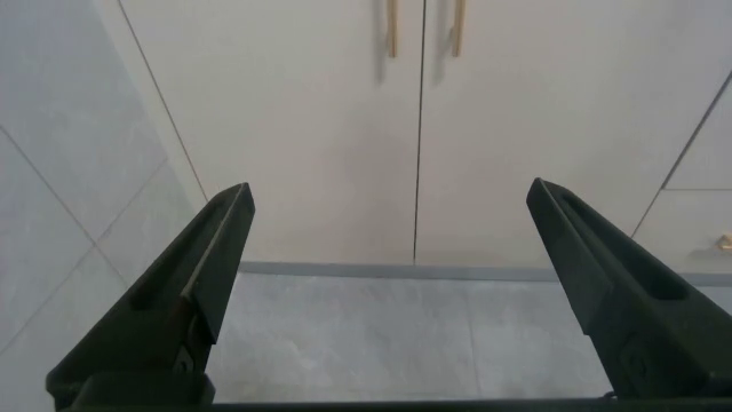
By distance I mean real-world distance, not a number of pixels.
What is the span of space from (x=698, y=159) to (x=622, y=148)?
12.4 cm

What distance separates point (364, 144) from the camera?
601mm

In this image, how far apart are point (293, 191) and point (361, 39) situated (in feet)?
0.981

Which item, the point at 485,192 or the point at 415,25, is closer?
the point at 415,25

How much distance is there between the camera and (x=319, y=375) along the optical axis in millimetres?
750

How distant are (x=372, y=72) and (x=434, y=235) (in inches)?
13.60

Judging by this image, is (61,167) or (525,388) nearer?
(61,167)

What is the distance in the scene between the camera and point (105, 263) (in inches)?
20.42

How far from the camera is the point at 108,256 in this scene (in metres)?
0.521

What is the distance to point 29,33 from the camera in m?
0.404

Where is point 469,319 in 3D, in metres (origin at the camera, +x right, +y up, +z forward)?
(0.235, -0.235, 0.816)

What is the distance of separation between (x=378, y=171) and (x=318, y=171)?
103mm

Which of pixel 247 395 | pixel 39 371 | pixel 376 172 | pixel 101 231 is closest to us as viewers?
pixel 39 371

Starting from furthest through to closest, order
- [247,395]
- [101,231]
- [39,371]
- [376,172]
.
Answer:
1. [247,395]
2. [376,172]
3. [101,231]
4. [39,371]

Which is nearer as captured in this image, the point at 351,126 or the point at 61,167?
the point at 61,167

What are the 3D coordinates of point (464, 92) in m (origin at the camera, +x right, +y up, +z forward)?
(0.146, 0.175, 0.528)

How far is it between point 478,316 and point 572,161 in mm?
397

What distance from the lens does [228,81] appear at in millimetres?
545

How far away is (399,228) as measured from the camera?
0.725 metres

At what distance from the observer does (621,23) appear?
44.7 centimetres

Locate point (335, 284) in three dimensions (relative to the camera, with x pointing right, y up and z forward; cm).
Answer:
(-6.8, -17.3, 90.5)

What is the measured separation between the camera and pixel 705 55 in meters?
0.463

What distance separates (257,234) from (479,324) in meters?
0.516
